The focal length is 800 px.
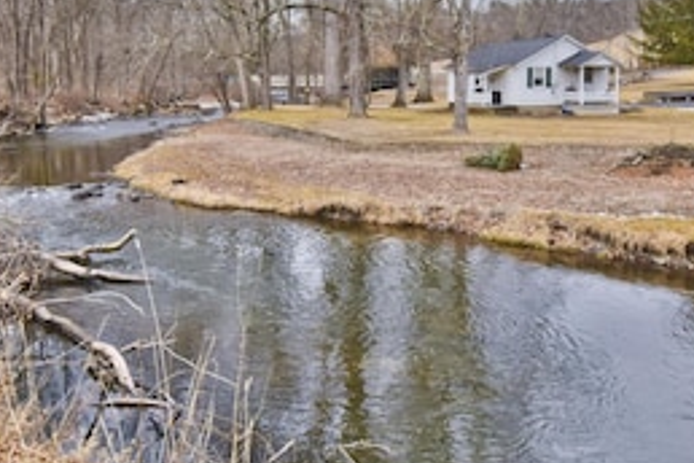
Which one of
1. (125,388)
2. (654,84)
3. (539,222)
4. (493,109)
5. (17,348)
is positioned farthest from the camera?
(654,84)

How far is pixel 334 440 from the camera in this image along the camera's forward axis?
6686 millimetres

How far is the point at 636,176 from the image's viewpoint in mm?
16748

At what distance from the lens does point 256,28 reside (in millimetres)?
37846

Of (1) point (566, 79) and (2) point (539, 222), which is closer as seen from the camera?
(2) point (539, 222)

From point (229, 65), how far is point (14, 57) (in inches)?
455

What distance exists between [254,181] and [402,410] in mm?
11599

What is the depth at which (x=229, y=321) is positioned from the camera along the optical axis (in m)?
9.50

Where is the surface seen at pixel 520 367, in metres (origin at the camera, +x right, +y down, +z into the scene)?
(1.74, 1.33, 8.27)

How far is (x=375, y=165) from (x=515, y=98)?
20.8 metres

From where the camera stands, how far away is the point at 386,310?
9.94 metres

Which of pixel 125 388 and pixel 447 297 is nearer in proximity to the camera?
pixel 125 388

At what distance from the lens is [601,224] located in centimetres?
1295

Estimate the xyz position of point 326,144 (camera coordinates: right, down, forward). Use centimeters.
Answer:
(-62, -272, 2430)

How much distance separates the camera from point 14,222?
36.7ft

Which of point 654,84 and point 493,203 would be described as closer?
point 493,203

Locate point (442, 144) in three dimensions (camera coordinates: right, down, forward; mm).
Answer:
(2717, -2542, 22688)

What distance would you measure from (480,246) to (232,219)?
4.94 metres

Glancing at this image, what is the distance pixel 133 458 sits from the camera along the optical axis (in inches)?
195

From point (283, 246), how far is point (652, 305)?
19.2 ft

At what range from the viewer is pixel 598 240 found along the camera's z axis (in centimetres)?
1268

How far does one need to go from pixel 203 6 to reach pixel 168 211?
22.6 m

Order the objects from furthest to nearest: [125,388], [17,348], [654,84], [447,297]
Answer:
1. [654,84]
2. [447,297]
3. [17,348]
4. [125,388]
